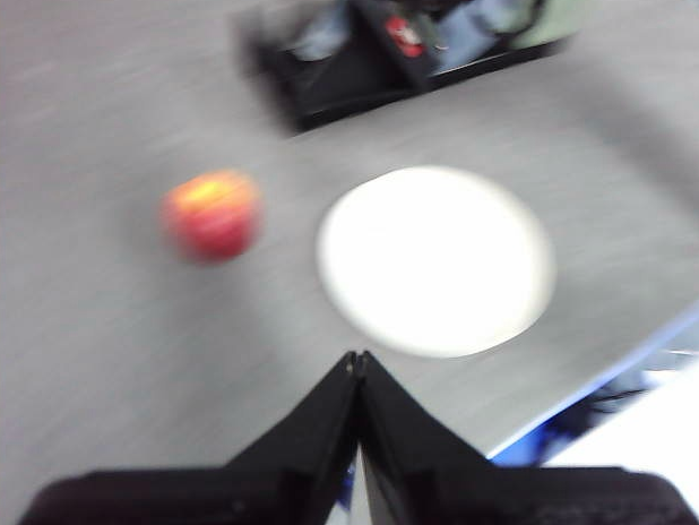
Question: For this image, determine the depth of the apple located at (212, 213).
Answer: Approximately 16.9 inches.

Question: For this image, determine the depth of the spot at (328, 316).
Answer: Approximately 18.1 inches.

Question: For this image, determine the depth of the spot at (571, 225).
Answer: Approximately 21.2 inches.

Question: For this image, determine the depth of the spot at (604, 438).
Answer: Approximately 17.0 inches.

